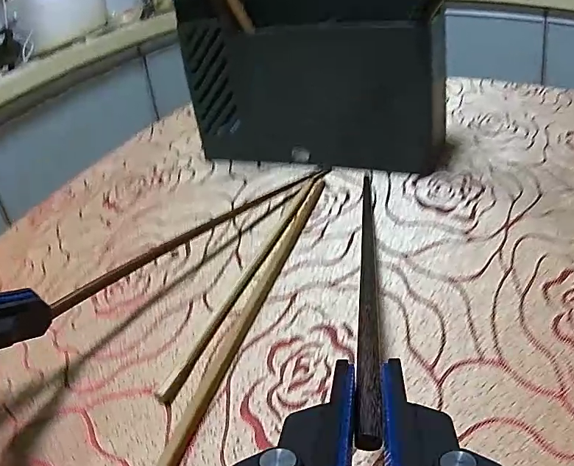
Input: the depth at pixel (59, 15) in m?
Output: It's 0.988 m away.
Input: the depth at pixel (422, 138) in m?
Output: It's 0.308 m away.
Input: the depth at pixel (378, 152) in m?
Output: It's 0.330 m away.
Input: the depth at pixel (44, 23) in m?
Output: It's 0.984 m away.
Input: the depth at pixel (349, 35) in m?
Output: It's 0.287 m away.
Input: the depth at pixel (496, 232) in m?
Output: It's 0.250 m away.
